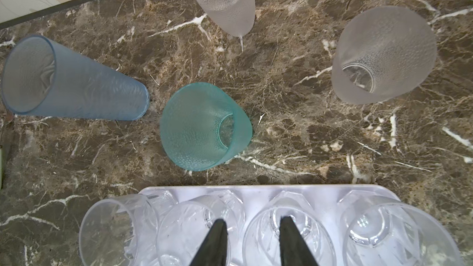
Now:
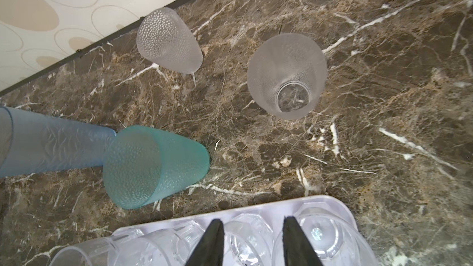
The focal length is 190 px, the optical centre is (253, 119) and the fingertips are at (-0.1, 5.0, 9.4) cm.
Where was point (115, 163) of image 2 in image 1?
[171, 120]
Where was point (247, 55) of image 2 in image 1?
[306, 26]
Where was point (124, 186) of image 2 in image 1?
[177, 145]
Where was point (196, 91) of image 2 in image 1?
[243, 57]
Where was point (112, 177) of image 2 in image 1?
[167, 135]
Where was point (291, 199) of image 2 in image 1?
[338, 184]
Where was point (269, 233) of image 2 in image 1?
[312, 213]
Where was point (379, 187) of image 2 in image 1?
[432, 185]
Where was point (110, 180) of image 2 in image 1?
[165, 137]
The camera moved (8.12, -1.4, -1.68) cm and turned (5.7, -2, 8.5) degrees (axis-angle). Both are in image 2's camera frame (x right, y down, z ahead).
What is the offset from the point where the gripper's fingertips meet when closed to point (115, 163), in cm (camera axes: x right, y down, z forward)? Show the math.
Match in image 1: (171, 120)
Lens distortion: small
With the camera's turn undone = (171, 120) rotated by (-5.7, 2, -8.5) degrees = (181, 150)
Shift in x = 181 - 115 = 66 px
Pixels from centre = 181 - 253 = -72 px
Depth = (focal length · move right - pixels from centre · move ahead) / shift = (190 · 8.12 - (-72) · (-1.68)) / 66 = (1542.8 - 120.96) / 66 = 1421.84 / 66 = 21.5 cm
Right of the camera ≈ -15.7 cm
Down from the camera ≈ 4.6 cm
Offset = (right, down, depth) - fingertips = (-15.7, 4.6, 21.5) - (-0.1, 5.0, 9.4) = (-15.6, -0.4, 12.1) cm
If I closed now, would that point be between the fingertips? no
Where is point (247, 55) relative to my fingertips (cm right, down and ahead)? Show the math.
Match in image 1: (306, 26)
Lens distortion: small
With the camera's turn undone = (306, 26) rotated by (-5.7, 2, -8.5) degrees = (298, 41)
Shift in x = 298 - 247 = 51 px
Pixels from centre = 298 - 253 = 45 px
Depth = (focal length · move right - pixels from centre · move ahead) / shift = (190 · 8.12 - 45 · (-1.68)) / 51 = (1542.8 - (-75.6)) / 51 = 1618.4 / 51 = 31.7 cm
Right of the camera ≈ -1.0 cm
Down from the camera ≈ -10.1 cm
Offset = (right, down, depth) - fingertips = (-1.0, -10.1, 31.7) - (-0.1, 5.0, 9.4) = (-0.9, -15.1, 22.3) cm
If I closed now, would that point be between the fingertips? no
